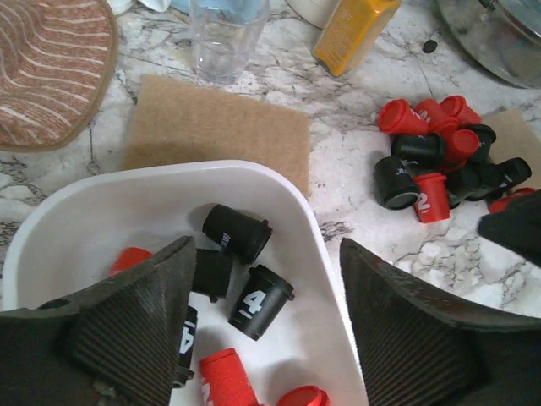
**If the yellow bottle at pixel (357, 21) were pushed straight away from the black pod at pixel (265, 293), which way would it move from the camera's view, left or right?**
Right

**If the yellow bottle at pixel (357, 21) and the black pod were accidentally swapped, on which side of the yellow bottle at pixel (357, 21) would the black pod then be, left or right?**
Right

